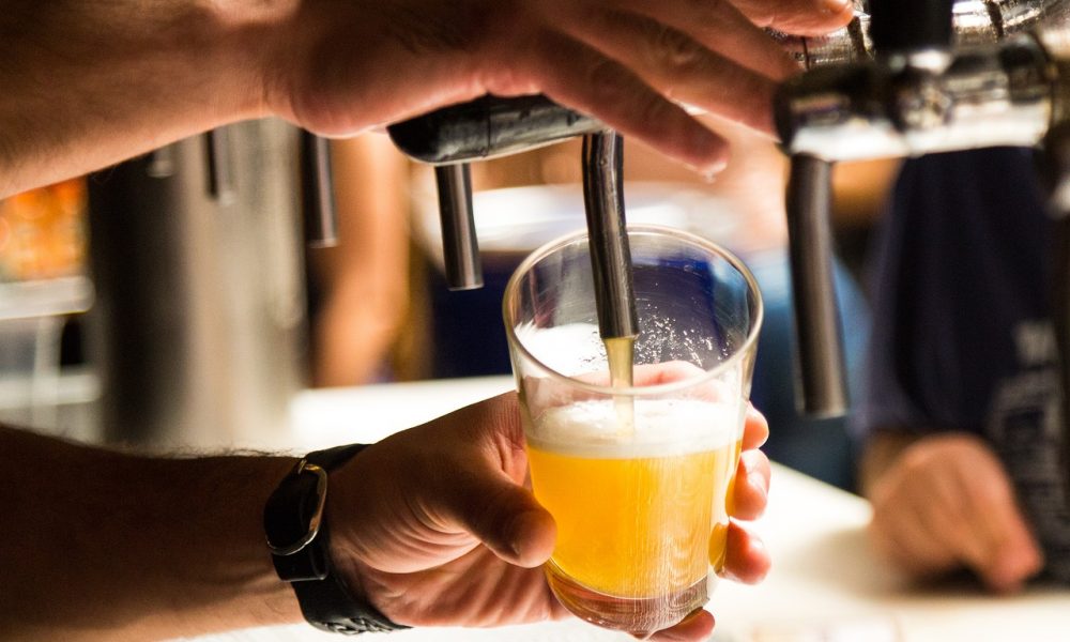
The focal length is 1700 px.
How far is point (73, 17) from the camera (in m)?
0.582
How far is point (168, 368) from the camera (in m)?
0.822
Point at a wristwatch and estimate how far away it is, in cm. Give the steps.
Pixel: (314, 549)
Edge pixels: (294, 468), (339, 632)
Apparent span = sqrt((339 - 294)^2 + (632 - 468)^2) = 170 px
Physical span: about 6.4 cm
Depth = focal length * physical span / apparent span = 1700 * 6.4 / 170 = 64.0 cm
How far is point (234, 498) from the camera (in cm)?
66.7
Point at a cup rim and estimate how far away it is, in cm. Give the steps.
Pixel: (635, 387)
Edge pixels: (502, 312), (763, 315)
Apparent span = sqrt((763 - 502)^2 + (315 - 312)^2) = 261 px
Physical span: about 8.3 cm
Depth = focal length * physical span / apparent span = 1700 * 8.3 / 261 = 54.1 cm
